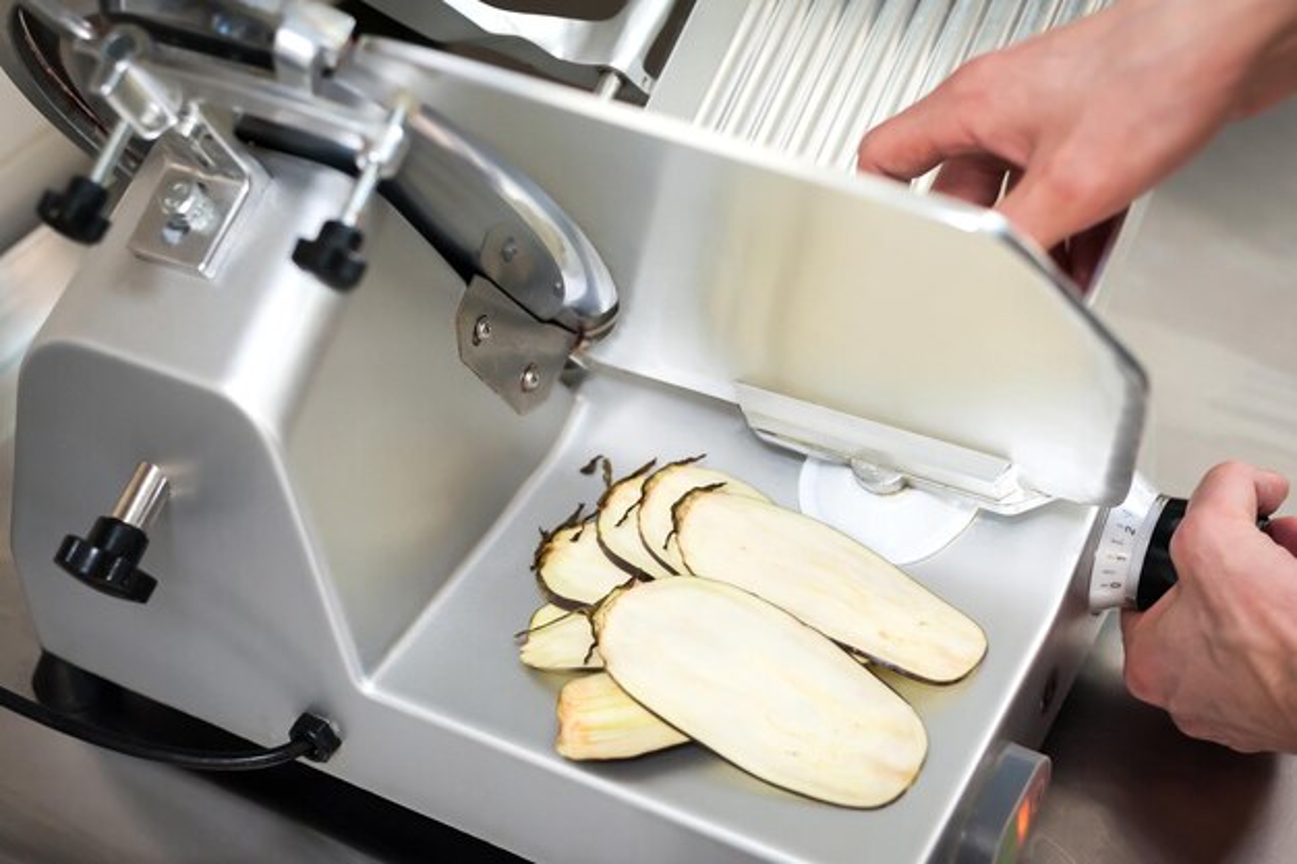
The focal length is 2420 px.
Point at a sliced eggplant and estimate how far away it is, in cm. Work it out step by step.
Pixel: (761, 690)
Edges: (603, 603), (914, 773)
Apparent span = sqrt((914 - 603)**2 + (773 - 603)**2) = 354 px
Actual span ~ 15.3 cm
Depth = focal length * actual span / apparent span = 2420 * 15.3 / 354 = 104.6 cm
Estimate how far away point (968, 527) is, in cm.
111.1
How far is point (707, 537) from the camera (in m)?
1.091
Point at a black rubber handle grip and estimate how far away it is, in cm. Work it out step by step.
Pixel: (1161, 554)
Edges: (1136, 608), (1188, 502)
Apparent span = sqrt((1188 - 1136)**2 + (608 - 502)**2) = 118 px
Actual span ~ 5.4 cm
Depth = focal length * actual span / apparent span = 2420 * 5.4 / 118 = 110.7 cm
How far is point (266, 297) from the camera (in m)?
0.998
